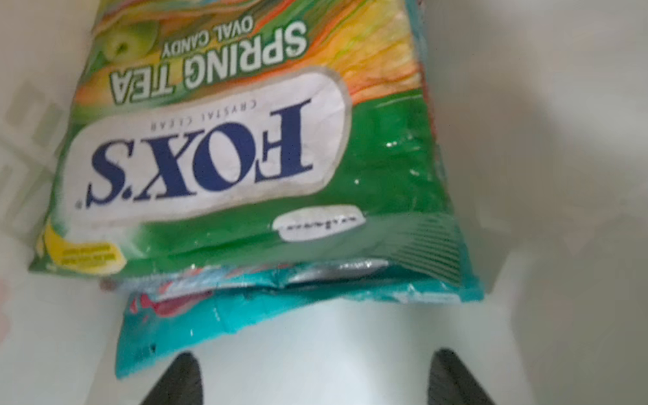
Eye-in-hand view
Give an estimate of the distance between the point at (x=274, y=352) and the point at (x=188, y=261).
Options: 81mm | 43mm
81mm
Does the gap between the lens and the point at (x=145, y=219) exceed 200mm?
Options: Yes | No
No
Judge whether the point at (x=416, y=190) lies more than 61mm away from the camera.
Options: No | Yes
Yes
